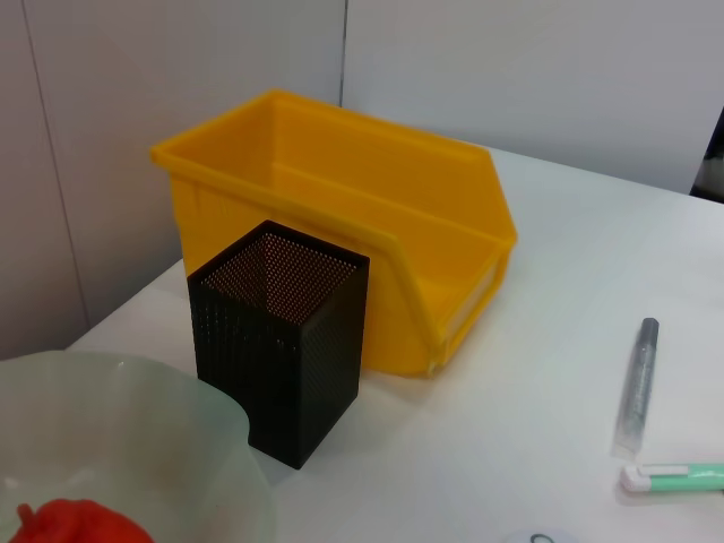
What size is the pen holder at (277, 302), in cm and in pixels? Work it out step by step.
Real size: about 13.1 cm
Edges: (262, 451), (282, 227)
Apparent size = sqrt((282 - 262)^2 + (451 - 227)^2) = 225 px
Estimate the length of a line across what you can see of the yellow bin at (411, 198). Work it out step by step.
Real size: about 23.9 cm
Edges: (172, 186), (501, 279)
Apparent size = sqrt((501 - 172)^2 + (279 - 186)^2) = 342 px
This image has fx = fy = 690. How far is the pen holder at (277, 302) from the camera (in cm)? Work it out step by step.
Distance = focal length * real size / apparent size = 690 * 13.1 / 225 = 40.2 cm
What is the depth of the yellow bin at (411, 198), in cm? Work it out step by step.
Distance = focal length * real size / apparent size = 690 * 23.9 / 342 = 48.2 cm
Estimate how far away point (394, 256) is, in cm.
38.7
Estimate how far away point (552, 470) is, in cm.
40.7
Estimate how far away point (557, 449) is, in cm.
42.0
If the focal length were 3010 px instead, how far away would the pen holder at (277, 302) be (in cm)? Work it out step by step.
Distance = focal length * real size / apparent size = 3010 * 13.1 / 225 = 175.2 cm
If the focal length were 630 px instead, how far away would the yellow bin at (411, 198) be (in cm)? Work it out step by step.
Distance = focal length * real size / apparent size = 630 * 23.9 / 342 = 44.0 cm
